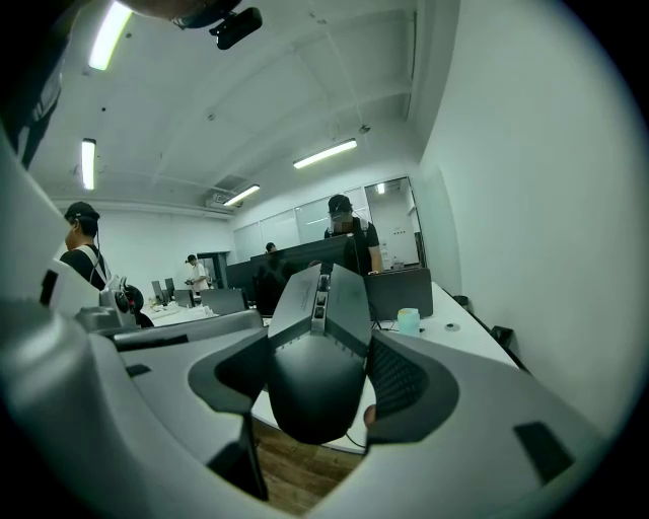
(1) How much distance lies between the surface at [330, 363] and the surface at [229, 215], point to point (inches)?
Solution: 199.7 in
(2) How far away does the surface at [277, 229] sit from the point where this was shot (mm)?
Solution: 3702 mm
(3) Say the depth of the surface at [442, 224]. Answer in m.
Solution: 1.989 m
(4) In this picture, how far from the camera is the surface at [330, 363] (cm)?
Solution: 7.0 cm
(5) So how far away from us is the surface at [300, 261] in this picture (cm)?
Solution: 72.5 cm
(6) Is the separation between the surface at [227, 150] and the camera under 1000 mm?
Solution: nope
